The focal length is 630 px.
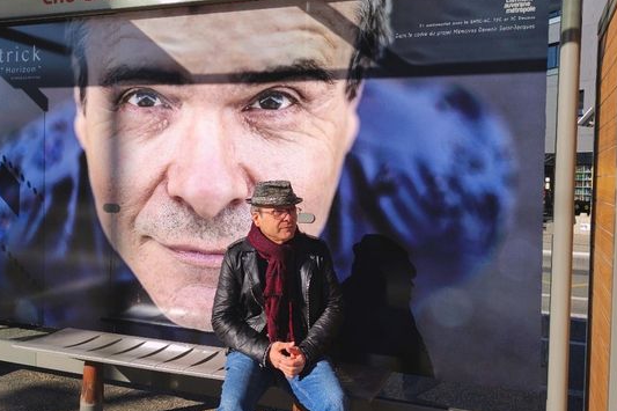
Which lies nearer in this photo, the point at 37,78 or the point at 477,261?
the point at 477,261

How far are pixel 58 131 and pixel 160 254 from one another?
1184 mm

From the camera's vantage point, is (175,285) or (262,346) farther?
(175,285)

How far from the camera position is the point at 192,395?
463 centimetres

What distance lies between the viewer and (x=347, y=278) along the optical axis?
3.72 meters

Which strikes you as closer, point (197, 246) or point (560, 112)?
point (560, 112)

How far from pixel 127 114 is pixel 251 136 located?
95 cm

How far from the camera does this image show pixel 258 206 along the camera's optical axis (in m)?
3.19

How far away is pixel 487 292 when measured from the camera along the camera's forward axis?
3.38 metres

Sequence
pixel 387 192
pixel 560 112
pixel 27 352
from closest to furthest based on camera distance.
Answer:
pixel 560 112 < pixel 387 192 < pixel 27 352

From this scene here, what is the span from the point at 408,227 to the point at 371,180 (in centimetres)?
34

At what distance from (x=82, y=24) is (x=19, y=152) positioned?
106 centimetres

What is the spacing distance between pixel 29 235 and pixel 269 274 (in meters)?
2.36

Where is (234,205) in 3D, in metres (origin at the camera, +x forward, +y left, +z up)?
(4.00, 0.47, 0.00)

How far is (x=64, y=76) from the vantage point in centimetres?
445

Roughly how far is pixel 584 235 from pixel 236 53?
17302mm

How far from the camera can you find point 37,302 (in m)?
4.61

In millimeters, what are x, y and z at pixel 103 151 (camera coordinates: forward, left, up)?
(4331, 1404, 373)

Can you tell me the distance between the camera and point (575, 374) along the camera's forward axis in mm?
5156

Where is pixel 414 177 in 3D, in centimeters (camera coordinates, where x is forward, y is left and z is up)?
(351, -59, 15)

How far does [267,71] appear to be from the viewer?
12.6 ft

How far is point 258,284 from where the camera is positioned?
127 inches

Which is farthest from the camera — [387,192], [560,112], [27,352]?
[27,352]
